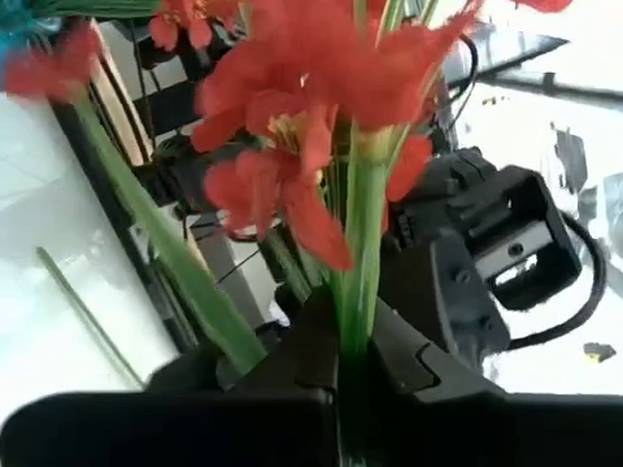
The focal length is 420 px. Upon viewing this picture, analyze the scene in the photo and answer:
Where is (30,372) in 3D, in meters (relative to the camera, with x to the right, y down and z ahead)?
(-0.237, 0.118, 0.344)

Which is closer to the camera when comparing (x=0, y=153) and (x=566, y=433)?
(x=566, y=433)

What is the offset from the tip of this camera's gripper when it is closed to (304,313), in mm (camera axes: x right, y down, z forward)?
(-10, -3, -23)

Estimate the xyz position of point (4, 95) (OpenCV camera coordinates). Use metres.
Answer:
(-0.304, -0.137, 0.405)

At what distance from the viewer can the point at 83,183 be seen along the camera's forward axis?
1.582 ft

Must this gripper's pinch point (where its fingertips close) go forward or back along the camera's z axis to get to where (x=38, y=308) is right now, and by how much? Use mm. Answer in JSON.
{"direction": "forward", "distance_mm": 262}

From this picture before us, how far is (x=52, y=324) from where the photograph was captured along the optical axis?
0.382 m

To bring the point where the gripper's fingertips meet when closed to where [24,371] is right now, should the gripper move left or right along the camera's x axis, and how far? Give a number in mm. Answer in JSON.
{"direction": "left", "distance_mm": 248}

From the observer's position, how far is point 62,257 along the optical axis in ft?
1.374

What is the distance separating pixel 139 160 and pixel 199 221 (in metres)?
0.182

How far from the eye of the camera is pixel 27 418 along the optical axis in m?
0.034

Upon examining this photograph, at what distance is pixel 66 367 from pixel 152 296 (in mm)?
163

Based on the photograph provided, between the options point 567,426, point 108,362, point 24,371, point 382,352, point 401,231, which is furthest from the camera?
point 108,362

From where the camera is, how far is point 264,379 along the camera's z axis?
6.1 centimetres

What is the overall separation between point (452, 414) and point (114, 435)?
0.112ft

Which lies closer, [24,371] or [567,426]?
[567,426]

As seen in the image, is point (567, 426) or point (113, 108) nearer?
point (567, 426)

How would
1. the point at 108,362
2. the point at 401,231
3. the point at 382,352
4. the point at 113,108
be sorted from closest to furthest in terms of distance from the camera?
the point at 382,352 < the point at 401,231 < the point at 108,362 < the point at 113,108

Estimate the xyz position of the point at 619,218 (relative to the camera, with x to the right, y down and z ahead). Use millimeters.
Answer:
(2294, -110, 3144)

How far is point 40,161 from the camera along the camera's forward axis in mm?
429

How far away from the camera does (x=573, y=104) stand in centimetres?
315.5

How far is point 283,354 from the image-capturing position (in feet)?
0.224

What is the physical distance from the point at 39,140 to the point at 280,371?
48.4 centimetres

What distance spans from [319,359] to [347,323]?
1.7cm

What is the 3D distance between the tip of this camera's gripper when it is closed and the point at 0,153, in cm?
41.6

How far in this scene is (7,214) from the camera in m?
0.368
